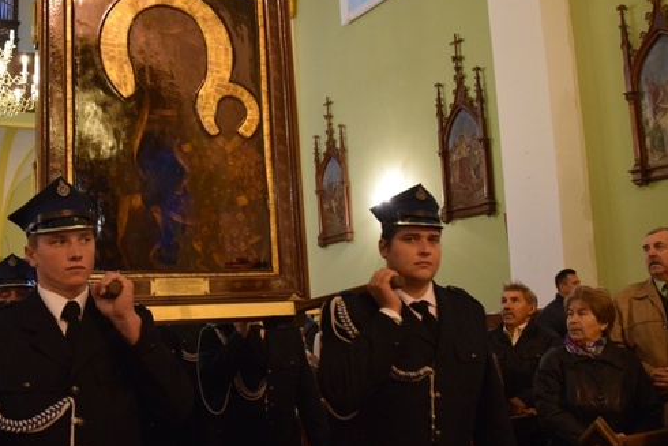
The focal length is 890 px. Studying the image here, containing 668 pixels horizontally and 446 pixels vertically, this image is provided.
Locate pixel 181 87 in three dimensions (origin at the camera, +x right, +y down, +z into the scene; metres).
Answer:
(-0.56, -0.50, 3.25)

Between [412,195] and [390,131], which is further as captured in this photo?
[390,131]

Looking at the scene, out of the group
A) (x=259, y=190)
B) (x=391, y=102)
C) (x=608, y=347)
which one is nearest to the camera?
(x=259, y=190)

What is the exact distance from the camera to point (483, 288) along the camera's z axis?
8369 mm

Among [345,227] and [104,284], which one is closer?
[104,284]

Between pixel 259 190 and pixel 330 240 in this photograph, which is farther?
pixel 330 240

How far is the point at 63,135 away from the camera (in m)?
2.94

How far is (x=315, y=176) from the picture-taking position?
10.9 metres

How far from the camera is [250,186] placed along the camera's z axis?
10.7 feet

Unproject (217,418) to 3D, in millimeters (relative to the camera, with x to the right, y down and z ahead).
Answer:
(-523, 874, 3949)

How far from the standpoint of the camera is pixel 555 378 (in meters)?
4.09

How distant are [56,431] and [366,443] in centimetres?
86

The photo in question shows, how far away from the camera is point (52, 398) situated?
7.47ft

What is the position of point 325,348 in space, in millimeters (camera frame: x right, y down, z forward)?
(-26, 353, 2499)

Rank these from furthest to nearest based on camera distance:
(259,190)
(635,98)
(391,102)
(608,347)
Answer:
(391,102), (635,98), (608,347), (259,190)

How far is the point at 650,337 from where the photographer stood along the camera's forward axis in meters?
4.61

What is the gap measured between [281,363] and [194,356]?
2.30ft

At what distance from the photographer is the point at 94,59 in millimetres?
3057

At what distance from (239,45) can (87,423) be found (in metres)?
1.62

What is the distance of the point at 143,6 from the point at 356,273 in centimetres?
706

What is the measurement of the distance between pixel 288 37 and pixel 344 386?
1559 millimetres

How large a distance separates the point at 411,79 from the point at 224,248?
20.9ft

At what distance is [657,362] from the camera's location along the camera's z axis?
15.0ft
